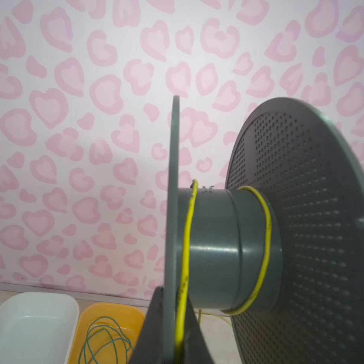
<question>The point at <66, 237> and the point at <167, 304>: which of them is farther from the lens?</question>
<answer>the point at <66, 237></answer>
<question>Work out whether the point at <313, 230> or the point at <25, 21> is the more distant one.</question>
<answer>the point at <25, 21></answer>
<question>If I drew a straight line from the point at <359, 245> to the point at <66, 237>, how long would it be in centimetres? A rough figure will do. Say it as you would aloud.</question>
<answer>fifty-eight centimetres</answer>
<question>camera to the point at <105, 240> distance pls
(Unit: centimetres) A rough figure will do. Say it as you would aloud.</question>
<answer>fifty-four centimetres</answer>
<question>Give me the depth of the point at <54, 243>. (Unit: centimetres) A rough figure will do. Say it as you would aloud.</question>
<answer>fifty-one centimetres</answer>
<question>Please report the distance between the lens and the point at <359, 245>. (Unit: centimetres) A rough figure will do. Say it as you would aloud.</question>
<answer>eight centimetres</answer>
